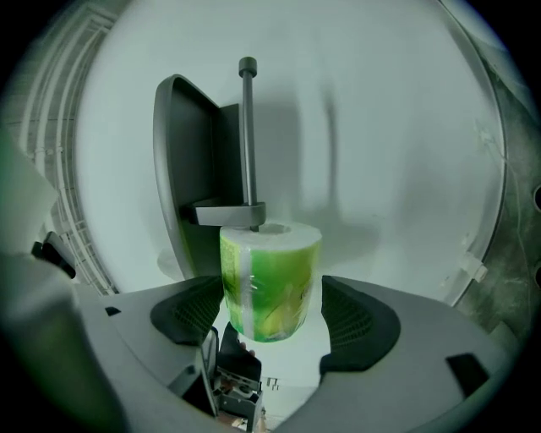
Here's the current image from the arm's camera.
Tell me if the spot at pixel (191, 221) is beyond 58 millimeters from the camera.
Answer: yes
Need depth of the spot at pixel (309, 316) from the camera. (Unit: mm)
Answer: 248 millimeters
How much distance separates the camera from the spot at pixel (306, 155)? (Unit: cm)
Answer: 15.4 centimeters
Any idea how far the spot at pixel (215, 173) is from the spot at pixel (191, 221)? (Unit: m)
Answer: 0.081 meters
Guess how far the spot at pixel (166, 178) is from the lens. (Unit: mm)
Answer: 83 millimeters
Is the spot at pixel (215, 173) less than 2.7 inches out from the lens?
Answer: no
